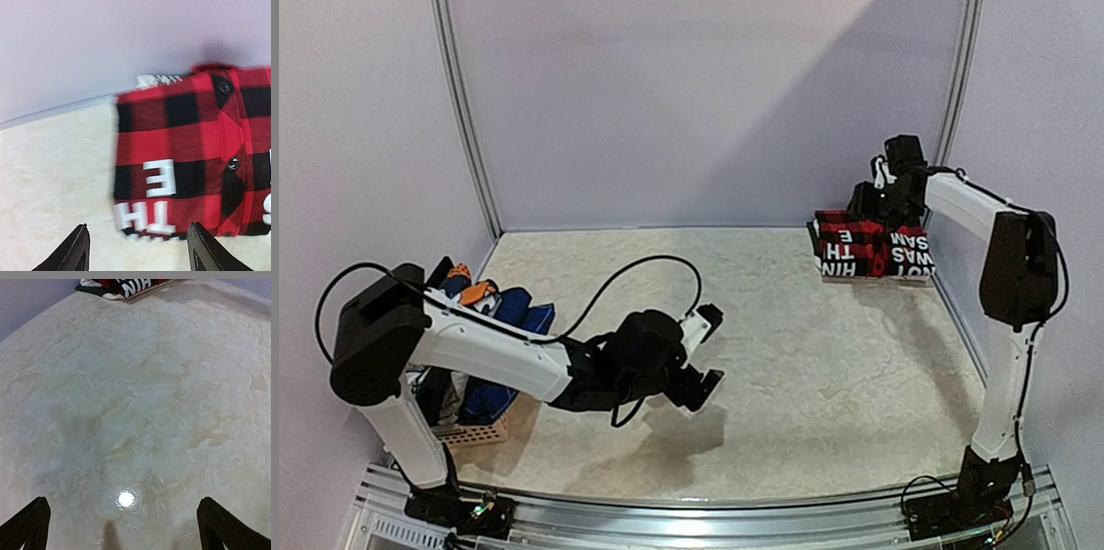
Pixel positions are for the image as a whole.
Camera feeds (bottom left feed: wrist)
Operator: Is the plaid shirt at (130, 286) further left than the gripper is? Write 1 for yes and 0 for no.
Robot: 0
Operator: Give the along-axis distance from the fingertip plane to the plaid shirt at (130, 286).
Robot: around 0.354 meters
